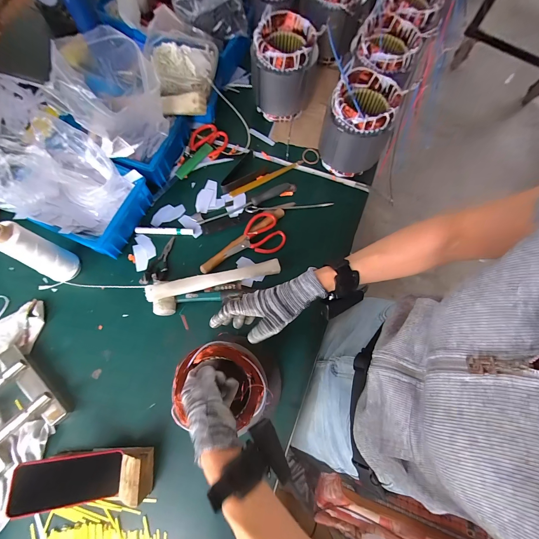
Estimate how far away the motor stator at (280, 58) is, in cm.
66.4
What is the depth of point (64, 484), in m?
0.467
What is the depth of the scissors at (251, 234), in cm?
64.0
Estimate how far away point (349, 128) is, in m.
0.559
